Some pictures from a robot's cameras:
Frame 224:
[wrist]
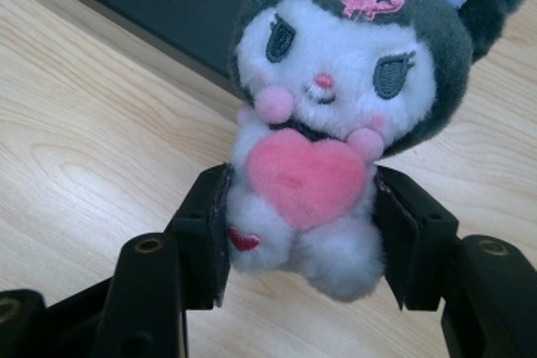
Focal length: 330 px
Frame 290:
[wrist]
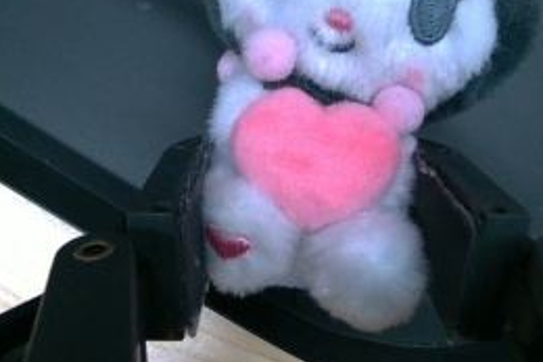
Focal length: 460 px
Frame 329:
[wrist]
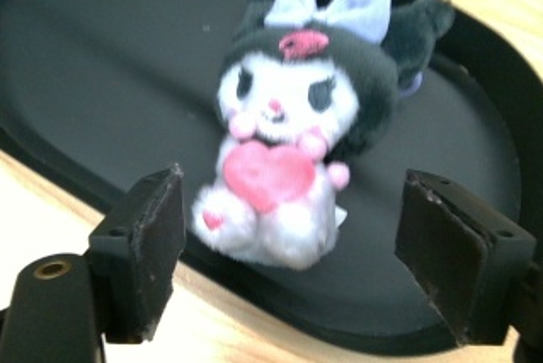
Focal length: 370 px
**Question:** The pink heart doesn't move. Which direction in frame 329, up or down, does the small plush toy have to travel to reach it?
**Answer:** down

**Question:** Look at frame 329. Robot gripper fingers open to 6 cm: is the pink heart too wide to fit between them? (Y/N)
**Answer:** N.

